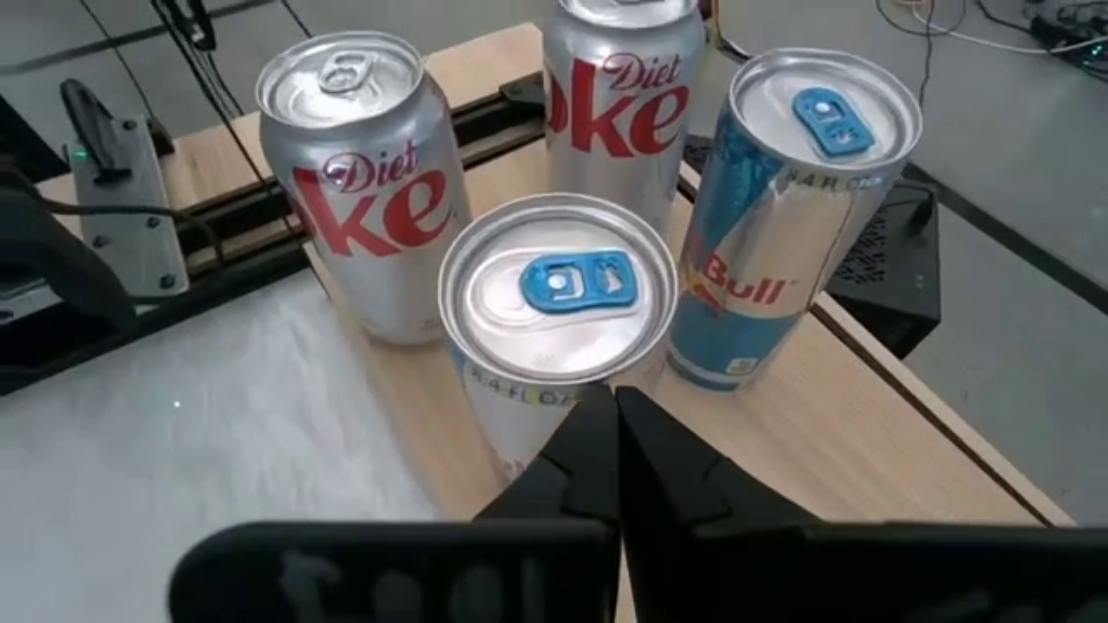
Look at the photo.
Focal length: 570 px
At full length, the Red Bull can at <788, 215> measures close to one hundred forty millimetres.
For the Red Bull can at <788, 215>, the width is fifty millimetres.
As the crow flies, the shelf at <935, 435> to the Red Bull can at <788, 215> is one hundred fifty-three millimetres.
The shelf and the silver can at <554, 312> differ in depth, and the closer of them is the silver can.
